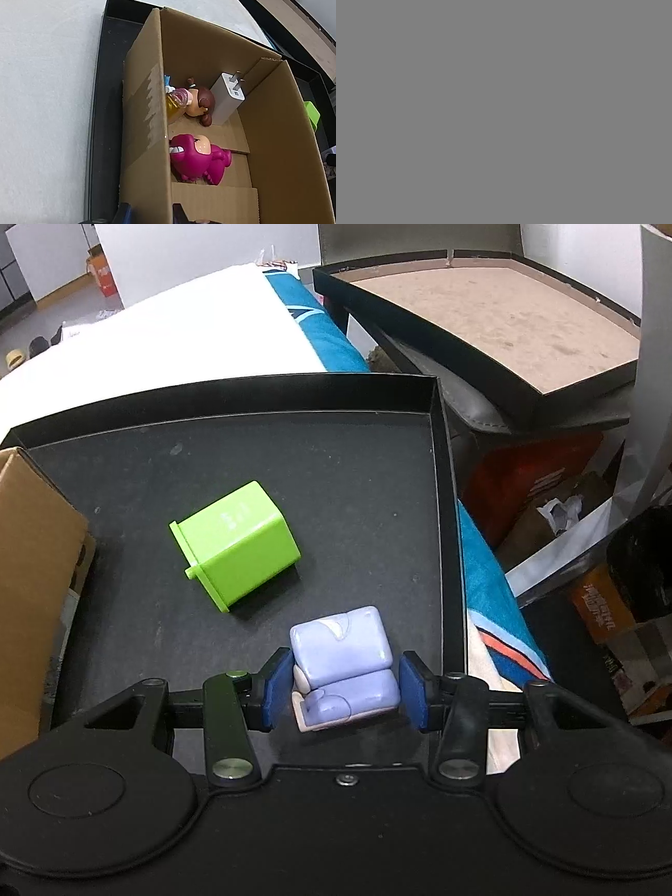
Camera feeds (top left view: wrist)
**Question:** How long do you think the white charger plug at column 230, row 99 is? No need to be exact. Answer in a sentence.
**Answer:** The real-world length of the white charger plug at column 230, row 99 comes to approximately 0.05 m.

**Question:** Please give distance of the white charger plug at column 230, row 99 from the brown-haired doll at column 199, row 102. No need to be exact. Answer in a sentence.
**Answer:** The 3D distance between the white charger plug at column 230, row 99 and the brown-haired doll at column 199, row 102 comes to 0.03 m.

